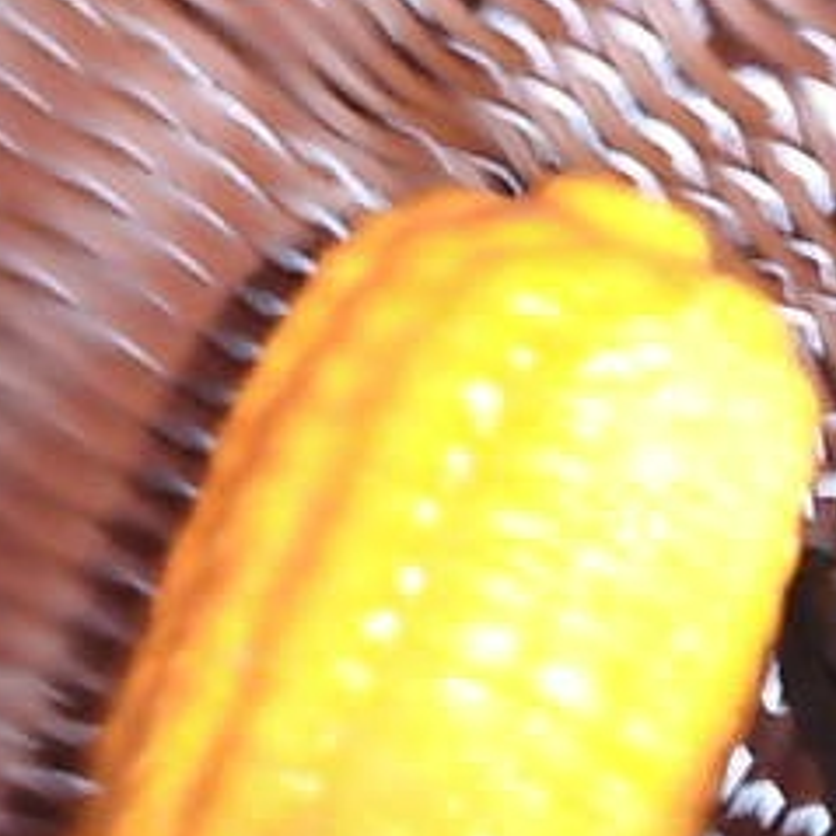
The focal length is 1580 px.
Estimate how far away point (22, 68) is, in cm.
11.2
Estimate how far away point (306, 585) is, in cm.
9.1
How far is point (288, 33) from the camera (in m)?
0.12
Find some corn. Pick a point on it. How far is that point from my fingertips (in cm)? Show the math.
Where the fingertips would meet: pixel (249, 609), depth ~ 13.3 cm
Corn: pixel (452, 655), depth ~ 8.7 cm
Forward = object depth - fingertip depth = 8.7 - 13.3 = -4.6 cm
Right of the fingertips ~ 1.1 cm
Down from the fingertips ~ -0.7 cm
Total distance = sqrt(forward**2 + right**2 + down**2) = sqrt((-4.6)**2 + 1.1**2 + (-0.7)**2) = 4.8 cm
